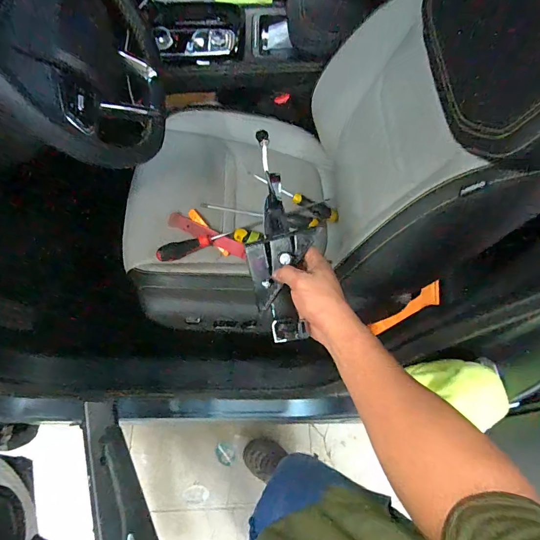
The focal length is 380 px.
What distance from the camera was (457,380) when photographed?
0.525 metres

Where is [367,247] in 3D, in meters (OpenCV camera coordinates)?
(0.158, -0.036, 0.609)

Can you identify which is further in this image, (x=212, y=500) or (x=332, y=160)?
(x=212, y=500)

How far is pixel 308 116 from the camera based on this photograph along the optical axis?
0.946 m

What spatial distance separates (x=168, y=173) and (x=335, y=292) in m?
0.538

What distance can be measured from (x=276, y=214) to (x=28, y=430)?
971 mm

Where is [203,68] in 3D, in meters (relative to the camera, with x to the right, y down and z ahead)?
(-0.160, -0.484, 0.904)

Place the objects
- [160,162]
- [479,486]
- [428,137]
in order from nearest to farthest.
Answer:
[479,486]
[428,137]
[160,162]

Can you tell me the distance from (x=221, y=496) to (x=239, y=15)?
1.395 metres

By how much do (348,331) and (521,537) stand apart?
0.232m

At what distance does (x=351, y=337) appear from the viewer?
41.5 centimetres

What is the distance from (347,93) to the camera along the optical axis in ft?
2.739

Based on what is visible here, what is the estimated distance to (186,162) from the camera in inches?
32.44

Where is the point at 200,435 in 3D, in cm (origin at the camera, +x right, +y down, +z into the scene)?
(-23.6, 56.0, 127.2)

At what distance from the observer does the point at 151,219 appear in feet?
2.660

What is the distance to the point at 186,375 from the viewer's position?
3.152 feet

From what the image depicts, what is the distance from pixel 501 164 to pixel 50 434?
1386 millimetres

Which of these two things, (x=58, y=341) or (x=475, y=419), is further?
(x=58, y=341)

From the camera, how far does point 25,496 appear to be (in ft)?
2.456

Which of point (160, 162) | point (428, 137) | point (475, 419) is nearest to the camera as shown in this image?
point (475, 419)

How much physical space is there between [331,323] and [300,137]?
2.156 feet

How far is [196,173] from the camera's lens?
834mm

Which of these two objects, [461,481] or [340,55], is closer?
[461,481]
